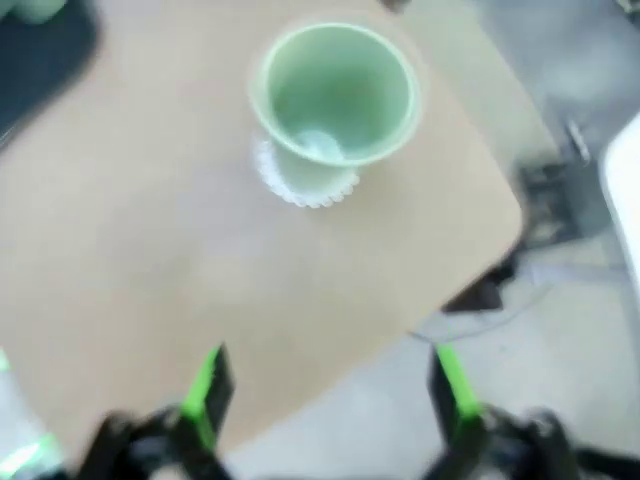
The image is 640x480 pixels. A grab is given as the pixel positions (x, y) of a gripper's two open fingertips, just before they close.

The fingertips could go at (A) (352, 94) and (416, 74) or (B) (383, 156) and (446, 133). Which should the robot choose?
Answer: A

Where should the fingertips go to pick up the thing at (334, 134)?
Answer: [[327, 146], [339, 195]]

